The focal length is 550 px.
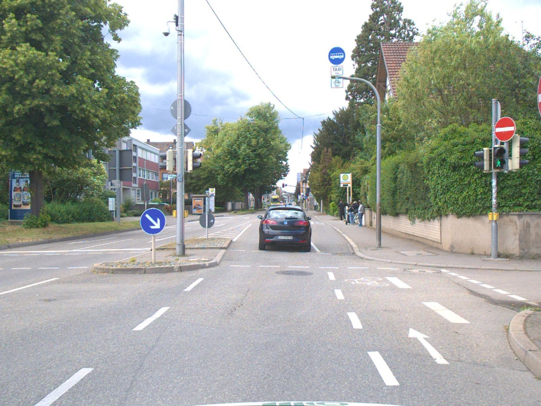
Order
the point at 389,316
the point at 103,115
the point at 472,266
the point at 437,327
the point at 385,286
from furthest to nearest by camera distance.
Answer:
the point at 103,115 → the point at 472,266 → the point at 385,286 → the point at 389,316 → the point at 437,327

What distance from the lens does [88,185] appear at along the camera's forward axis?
42243mm

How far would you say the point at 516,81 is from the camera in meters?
16.0

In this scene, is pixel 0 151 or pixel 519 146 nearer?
pixel 519 146

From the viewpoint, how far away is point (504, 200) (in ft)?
48.3

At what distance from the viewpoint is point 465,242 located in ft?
51.1

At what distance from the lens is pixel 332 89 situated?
18.5m

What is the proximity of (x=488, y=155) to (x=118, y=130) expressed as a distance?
23796mm

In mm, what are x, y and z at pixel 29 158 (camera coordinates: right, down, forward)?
(-11011, -1928, 25108)

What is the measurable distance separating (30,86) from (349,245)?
49.5 ft

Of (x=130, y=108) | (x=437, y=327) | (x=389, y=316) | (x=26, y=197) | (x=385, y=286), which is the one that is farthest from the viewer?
(x=26, y=197)

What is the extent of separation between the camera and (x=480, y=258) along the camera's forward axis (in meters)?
14.5

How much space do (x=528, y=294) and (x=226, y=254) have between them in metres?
8.77

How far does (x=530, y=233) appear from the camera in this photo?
14371 mm

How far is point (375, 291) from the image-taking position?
32.0 feet

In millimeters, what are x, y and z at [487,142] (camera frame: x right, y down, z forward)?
(6008, -1595, 15056)

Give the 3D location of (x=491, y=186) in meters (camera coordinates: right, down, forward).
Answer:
(6.05, -0.43, 14.90)

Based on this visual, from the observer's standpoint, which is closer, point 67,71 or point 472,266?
point 472,266

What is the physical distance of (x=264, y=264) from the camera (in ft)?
45.4

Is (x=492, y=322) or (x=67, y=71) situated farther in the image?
(x=67, y=71)

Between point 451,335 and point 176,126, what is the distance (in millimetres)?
11046

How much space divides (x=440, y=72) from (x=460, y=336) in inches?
557

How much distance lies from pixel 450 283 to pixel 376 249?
22.4 feet
